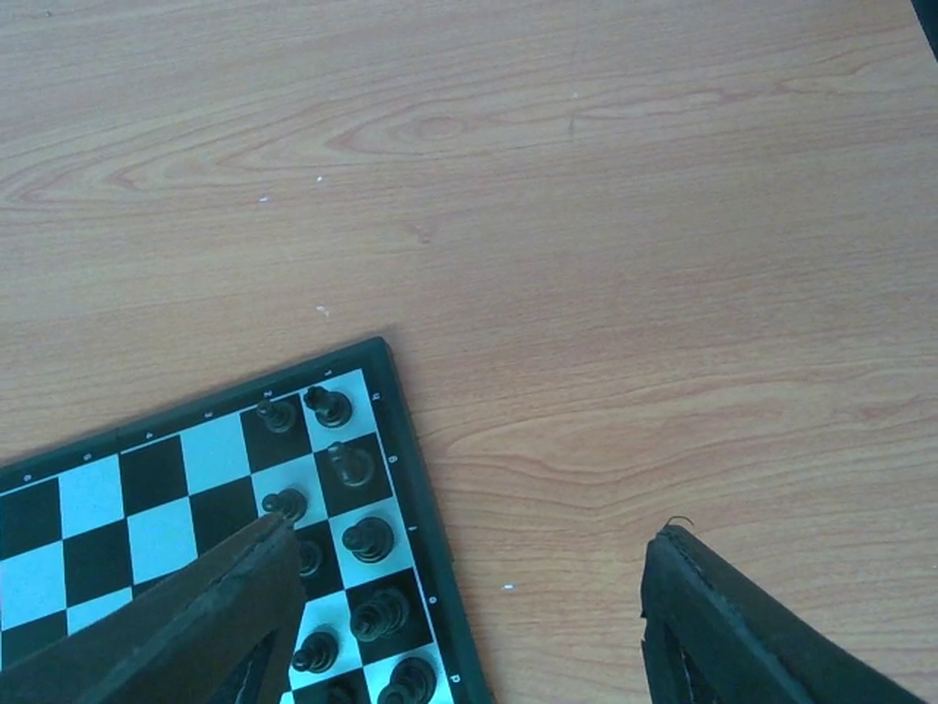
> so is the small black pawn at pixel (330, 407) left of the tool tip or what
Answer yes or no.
Yes
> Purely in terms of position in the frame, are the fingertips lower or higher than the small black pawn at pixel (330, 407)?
Lower
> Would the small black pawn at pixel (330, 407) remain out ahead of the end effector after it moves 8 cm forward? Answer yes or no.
Yes
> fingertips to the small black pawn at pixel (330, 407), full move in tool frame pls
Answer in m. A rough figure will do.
Left 0.07 m; down 0.06 m; forward 0.15 m
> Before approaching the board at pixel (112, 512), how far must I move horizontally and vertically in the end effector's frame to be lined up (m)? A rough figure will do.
Left 0.18 m; down 0.12 m
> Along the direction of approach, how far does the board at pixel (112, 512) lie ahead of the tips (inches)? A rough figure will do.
5 in
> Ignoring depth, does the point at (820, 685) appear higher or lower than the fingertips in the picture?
Lower
